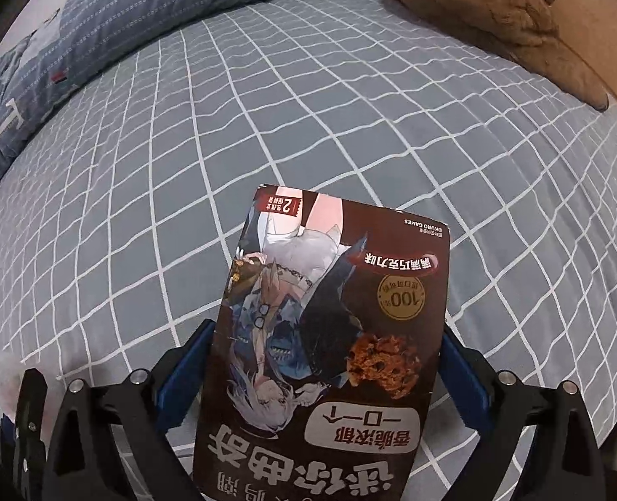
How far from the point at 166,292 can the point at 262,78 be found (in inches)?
9.13

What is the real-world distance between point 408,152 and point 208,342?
178 millimetres

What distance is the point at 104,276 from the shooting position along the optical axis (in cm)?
15.8

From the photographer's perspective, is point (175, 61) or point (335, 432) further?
point (175, 61)

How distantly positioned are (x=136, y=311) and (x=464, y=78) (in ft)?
1.289

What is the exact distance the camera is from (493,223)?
15.0 cm

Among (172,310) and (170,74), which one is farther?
(170,74)

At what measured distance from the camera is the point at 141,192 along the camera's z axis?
185 millimetres

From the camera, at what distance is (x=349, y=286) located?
0.318 feet

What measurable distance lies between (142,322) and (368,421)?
0.484ft

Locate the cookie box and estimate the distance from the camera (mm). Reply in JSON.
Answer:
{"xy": [331, 336], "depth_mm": 91}

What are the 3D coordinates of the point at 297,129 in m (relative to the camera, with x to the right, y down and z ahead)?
(-0.010, -0.096, 0.191)

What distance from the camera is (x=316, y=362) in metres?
0.088

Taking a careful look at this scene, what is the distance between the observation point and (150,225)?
17.0 centimetres

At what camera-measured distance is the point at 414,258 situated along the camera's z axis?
0.327 ft

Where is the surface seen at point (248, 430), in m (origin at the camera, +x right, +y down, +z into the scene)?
(-0.024, 0.068, 0.079)

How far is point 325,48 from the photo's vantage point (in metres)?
0.254

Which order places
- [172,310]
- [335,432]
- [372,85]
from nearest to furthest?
[335,432] < [172,310] < [372,85]
